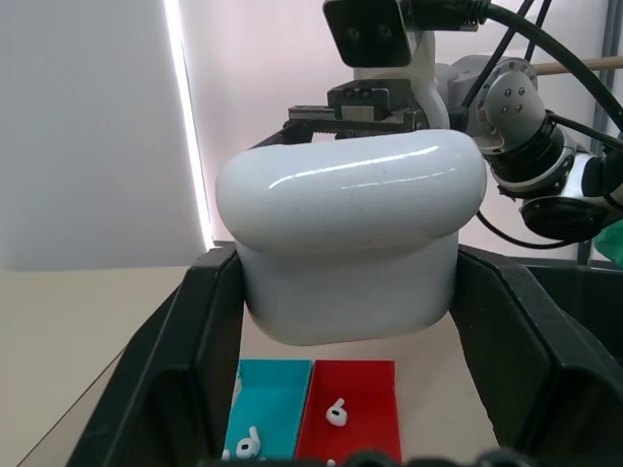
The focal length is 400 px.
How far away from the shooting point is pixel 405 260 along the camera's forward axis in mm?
88

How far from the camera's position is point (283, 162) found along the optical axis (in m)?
0.08

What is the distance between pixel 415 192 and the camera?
0.244 ft

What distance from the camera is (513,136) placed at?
30.3 centimetres

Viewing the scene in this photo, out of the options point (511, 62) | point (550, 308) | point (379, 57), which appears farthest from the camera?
point (511, 62)

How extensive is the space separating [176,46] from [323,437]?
0.90 m

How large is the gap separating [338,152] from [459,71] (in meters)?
0.25

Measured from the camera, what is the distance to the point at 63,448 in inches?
13.27

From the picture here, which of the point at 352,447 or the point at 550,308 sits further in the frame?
the point at 352,447

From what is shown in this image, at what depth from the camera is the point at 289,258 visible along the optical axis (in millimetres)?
86

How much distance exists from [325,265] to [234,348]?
2.7cm

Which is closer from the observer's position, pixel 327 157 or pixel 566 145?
pixel 327 157

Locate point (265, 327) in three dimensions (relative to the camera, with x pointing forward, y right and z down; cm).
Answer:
(9.5, -1.1, 2.3)

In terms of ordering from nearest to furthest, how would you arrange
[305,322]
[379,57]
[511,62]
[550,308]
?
[550,308], [305,322], [379,57], [511,62]

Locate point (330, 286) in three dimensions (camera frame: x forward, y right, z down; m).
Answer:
(0.091, 0.004, 0.012)

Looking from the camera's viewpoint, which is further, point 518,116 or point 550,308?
point 518,116

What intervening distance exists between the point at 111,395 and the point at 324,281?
0.05 metres

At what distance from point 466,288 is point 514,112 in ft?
0.82

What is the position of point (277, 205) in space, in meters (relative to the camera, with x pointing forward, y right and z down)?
(0.075, -0.006, -0.005)

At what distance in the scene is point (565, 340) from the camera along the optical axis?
0.06m

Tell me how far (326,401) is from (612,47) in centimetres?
103.6

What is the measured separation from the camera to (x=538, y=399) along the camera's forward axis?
0.06m

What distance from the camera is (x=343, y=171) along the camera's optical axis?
7.5 cm
